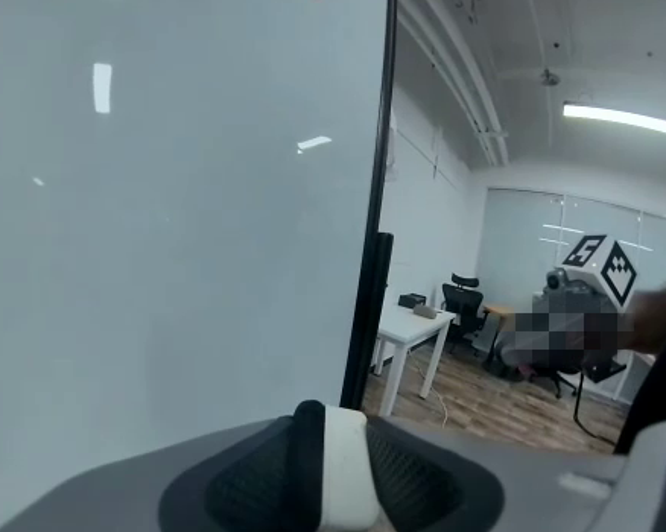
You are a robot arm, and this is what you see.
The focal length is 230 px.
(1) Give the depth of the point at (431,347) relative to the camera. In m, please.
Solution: approximately 2.69 meters
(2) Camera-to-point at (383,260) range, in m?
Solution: approximately 0.26 meters
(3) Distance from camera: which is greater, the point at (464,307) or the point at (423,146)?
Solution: the point at (464,307)
